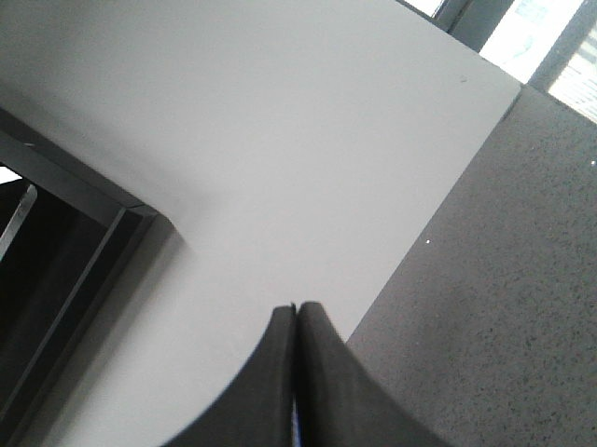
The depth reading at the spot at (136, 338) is 64.3 centimetres.
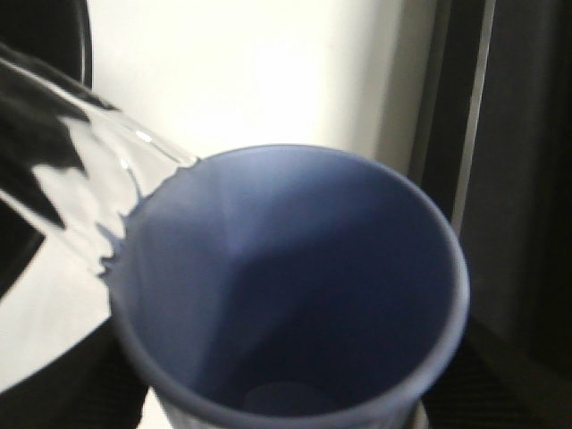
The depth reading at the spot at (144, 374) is 7.4 centimetres.
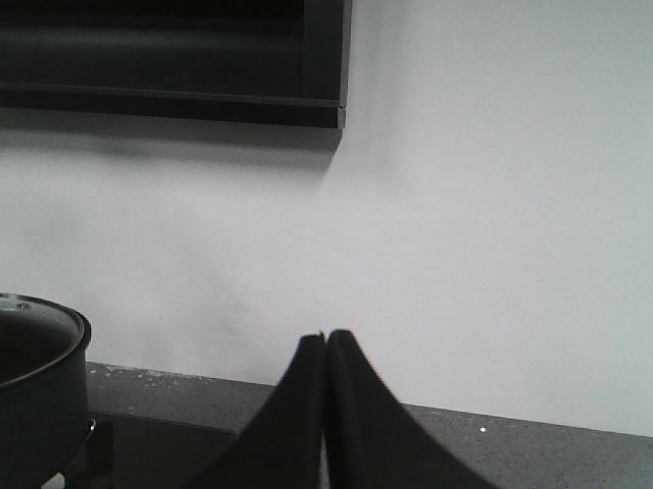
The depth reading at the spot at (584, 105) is 49.4 centimetres.
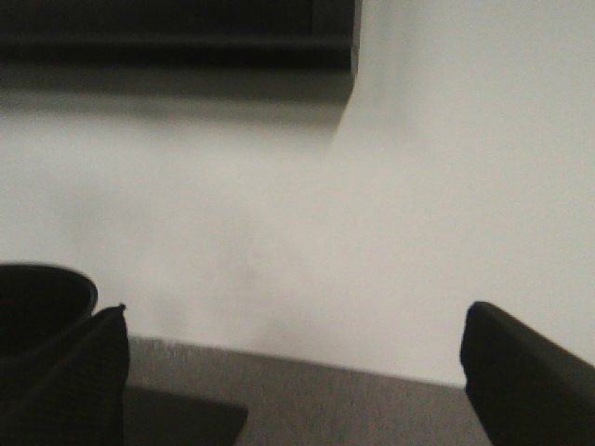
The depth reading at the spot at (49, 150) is 54.9 centimetres.
